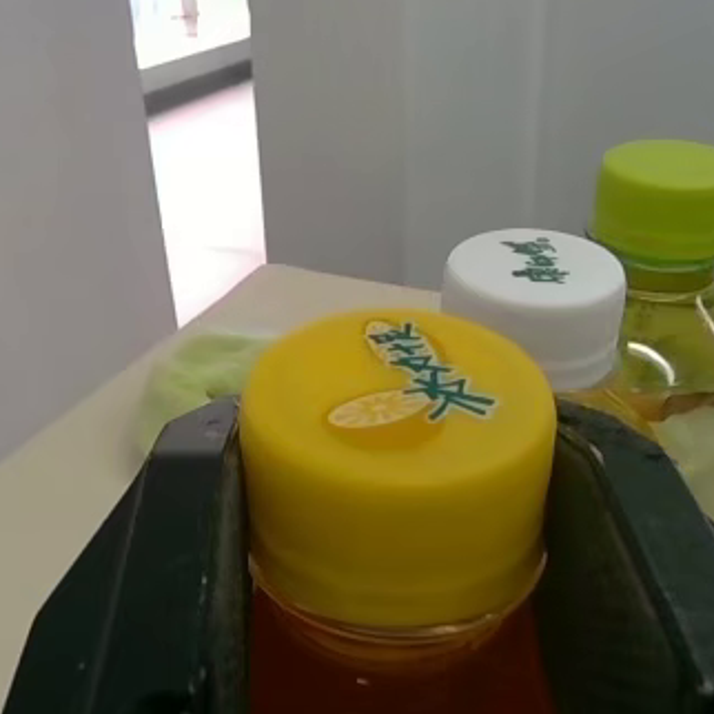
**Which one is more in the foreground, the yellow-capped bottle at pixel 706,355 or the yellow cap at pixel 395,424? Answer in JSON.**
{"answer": "yellow cap"}

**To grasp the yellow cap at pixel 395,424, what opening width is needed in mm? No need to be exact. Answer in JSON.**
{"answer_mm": 27}

